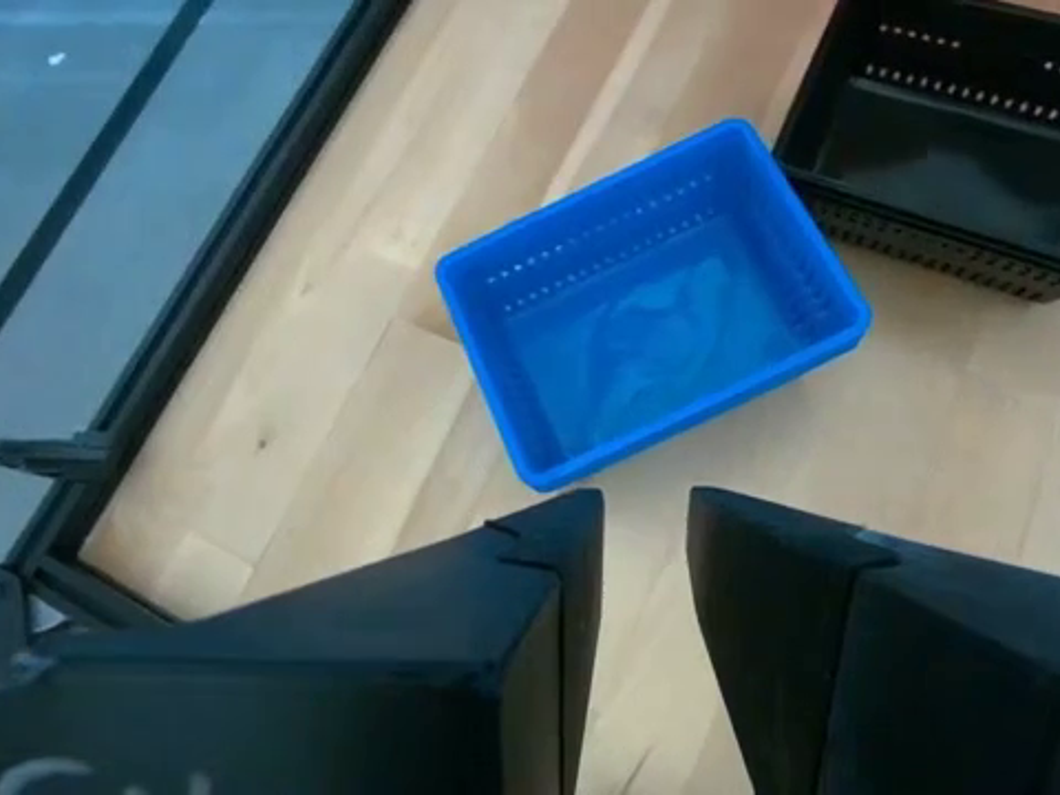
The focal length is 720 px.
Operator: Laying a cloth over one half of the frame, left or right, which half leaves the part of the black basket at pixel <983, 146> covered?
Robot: right
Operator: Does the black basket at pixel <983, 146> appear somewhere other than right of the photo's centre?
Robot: no
